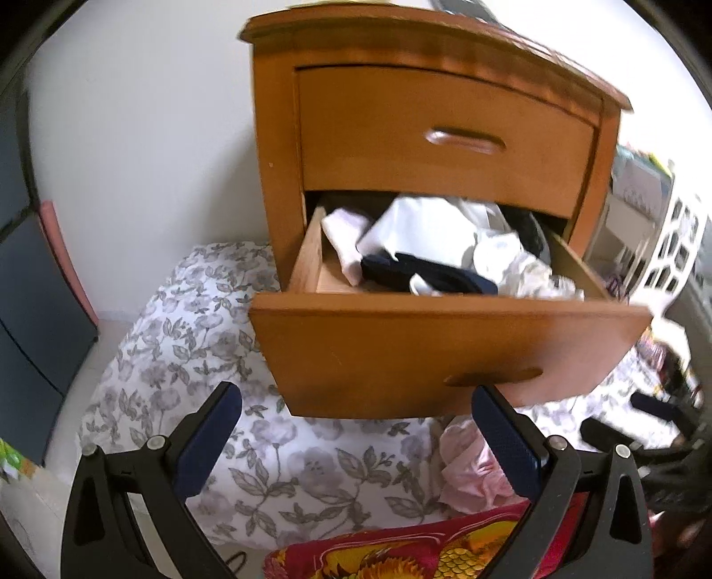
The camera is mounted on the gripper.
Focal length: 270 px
From the camera, how far is the open drawer at [445, 352]?
A. 18.1 cm
B. 11.2 cm
Answer: A
What is the distance between the spot at [156, 350] and the open drawer at [445, 352], measured point to point?
A. 55.4 cm
B. 12.9 cm
C. 26.8 cm
D. 114.7 cm
Answer: A
Measure the spot at [564, 171] to the spot at [479, 373], straight line.
A. 54.5 cm
B. 29.6 cm
Answer: B
Taking 13 cm as the threshold, is the spot at [355, 88] beyond it from the camera?
A. Yes
B. No
Answer: A
Seen from the camera, which is farther off, the spot at [479, 373] or the spot at [553, 192]?
A. the spot at [479, 373]
B. the spot at [553, 192]
Answer: B
Depth reading at the spot at [358, 162]?
A. 27.7 cm
B. 13.2 cm
C. 19.1 cm
Answer: A
What's the depth to the spot at [393, 103]?
A. 47.2 cm
B. 22.8 cm
C. 11.0 cm
Answer: B
Find the depth of the spot at [564, 171].
A. 24.8 cm
B. 11.4 cm
C. 5.2 cm
D. 54.3 cm
Answer: A
